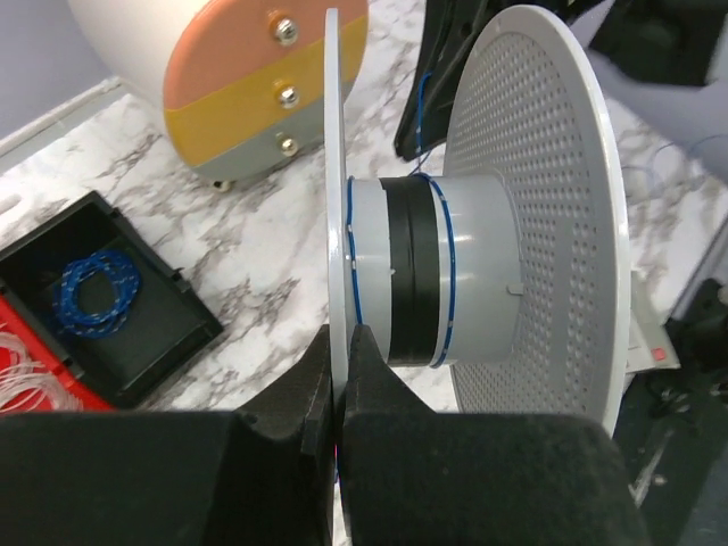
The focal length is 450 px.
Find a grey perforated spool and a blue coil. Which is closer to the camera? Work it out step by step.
Grey perforated spool: pixel (529, 120), depth ≈ 14.8 cm
Blue coil: pixel (112, 264), depth ≈ 47.8 cm
Depths: 14.8 < 47.8
Answer: grey perforated spool
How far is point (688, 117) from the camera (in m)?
0.672
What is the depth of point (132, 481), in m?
0.030
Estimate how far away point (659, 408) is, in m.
0.531
